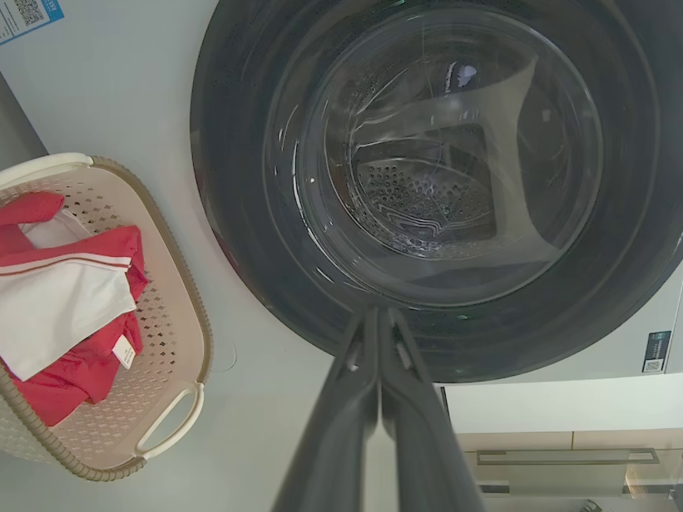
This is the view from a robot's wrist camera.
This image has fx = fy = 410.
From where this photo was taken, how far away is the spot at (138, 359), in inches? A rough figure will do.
About 18 in.
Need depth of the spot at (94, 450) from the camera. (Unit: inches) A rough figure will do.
About 14 in.
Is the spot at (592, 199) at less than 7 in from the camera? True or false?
False.
